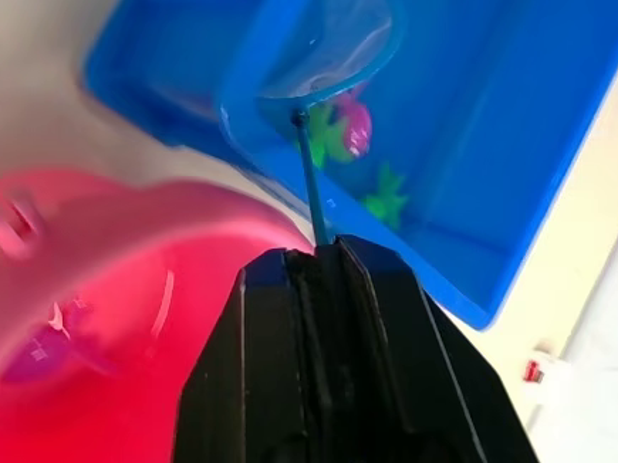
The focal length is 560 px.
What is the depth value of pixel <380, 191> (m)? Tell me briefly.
Maybe 0.269 m.
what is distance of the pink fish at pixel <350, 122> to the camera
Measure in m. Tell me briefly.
About 0.233 m.
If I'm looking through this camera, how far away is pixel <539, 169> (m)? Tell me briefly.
0.258 m, roughly.
